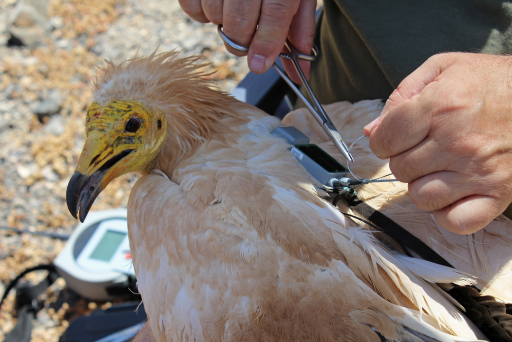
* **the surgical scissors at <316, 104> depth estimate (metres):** 0.30
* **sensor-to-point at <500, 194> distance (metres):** 0.22
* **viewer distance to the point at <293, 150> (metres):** 0.30
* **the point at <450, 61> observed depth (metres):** 0.23
